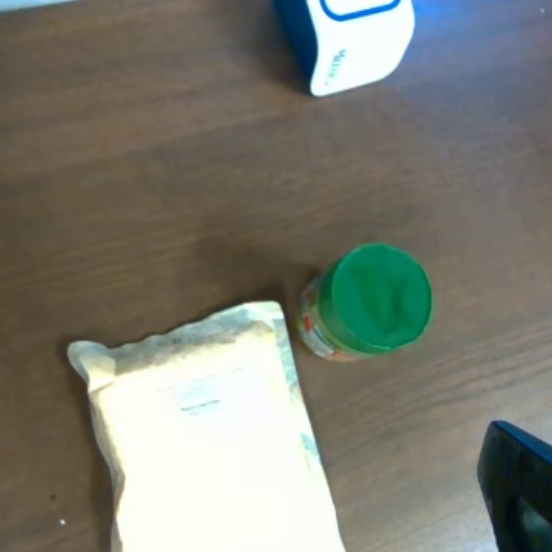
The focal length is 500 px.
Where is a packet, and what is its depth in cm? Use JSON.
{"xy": [203, 431], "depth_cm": 32.3}
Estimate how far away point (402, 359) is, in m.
0.38
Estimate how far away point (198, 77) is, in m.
0.42
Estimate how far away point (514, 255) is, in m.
0.42
